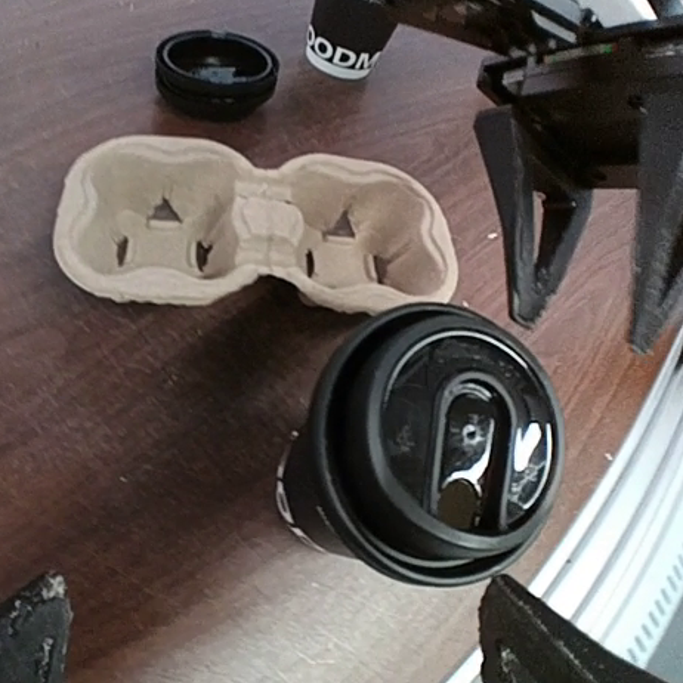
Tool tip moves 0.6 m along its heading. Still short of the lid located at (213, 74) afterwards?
nope
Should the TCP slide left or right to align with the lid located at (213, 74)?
Confirmed: left.
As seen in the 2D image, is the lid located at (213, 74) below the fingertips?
Nope.
